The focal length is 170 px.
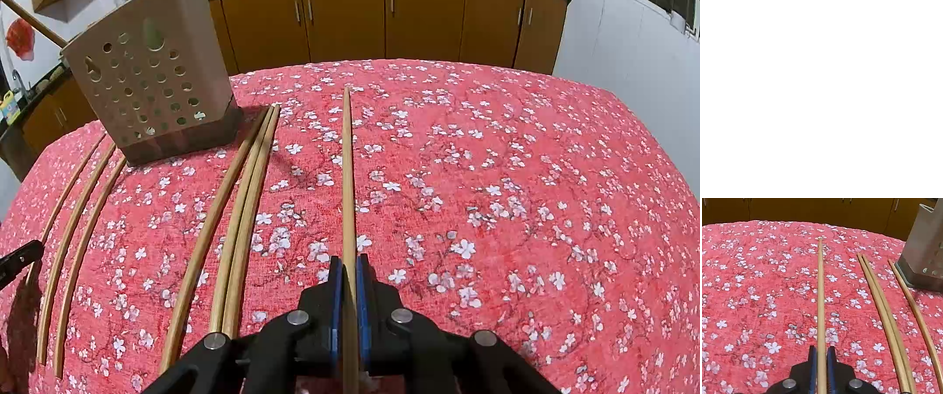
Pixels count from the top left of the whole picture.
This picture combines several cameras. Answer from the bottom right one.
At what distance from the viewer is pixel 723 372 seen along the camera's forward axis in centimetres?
10.2

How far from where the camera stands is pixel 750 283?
173 mm

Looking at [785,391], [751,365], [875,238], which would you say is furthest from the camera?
[875,238]

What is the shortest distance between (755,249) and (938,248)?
245 mm

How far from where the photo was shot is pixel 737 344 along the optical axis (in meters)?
0.12

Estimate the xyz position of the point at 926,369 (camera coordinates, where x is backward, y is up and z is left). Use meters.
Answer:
(-0.124, -0.067, -0.101)

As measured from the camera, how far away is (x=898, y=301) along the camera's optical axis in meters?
0.18

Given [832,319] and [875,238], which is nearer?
[832,319]

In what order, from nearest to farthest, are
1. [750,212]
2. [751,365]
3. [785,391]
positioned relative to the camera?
[785,391]
[751,365]
[750,212]

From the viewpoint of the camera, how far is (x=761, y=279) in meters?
0.18

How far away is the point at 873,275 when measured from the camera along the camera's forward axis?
0.21 metres

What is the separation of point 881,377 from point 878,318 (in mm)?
63

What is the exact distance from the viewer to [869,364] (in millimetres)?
125

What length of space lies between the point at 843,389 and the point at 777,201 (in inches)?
52.11

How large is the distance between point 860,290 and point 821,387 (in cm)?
12.1

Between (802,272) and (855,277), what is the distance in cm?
6.5

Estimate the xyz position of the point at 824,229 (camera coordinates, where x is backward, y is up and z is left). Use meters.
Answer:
(-0.288, 0.123, -0.003)

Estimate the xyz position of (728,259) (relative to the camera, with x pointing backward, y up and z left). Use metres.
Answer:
(-0.201, 0.053, 0.130)

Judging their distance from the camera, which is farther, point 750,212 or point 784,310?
point 750,212

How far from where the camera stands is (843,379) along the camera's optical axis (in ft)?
0.26

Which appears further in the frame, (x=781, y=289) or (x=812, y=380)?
(x=781, y=289)

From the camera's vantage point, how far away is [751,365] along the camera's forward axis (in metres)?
0.11

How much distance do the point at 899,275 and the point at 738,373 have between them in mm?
222
